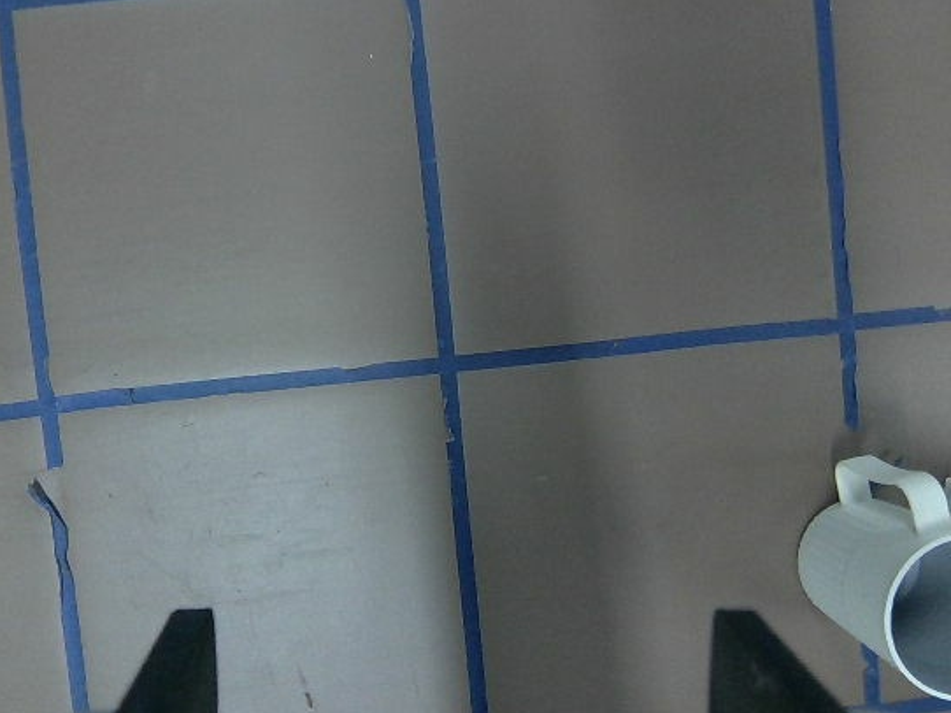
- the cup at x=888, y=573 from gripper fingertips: 34 cm
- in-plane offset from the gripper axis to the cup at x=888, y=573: right: 23 cm / down: 9 cm
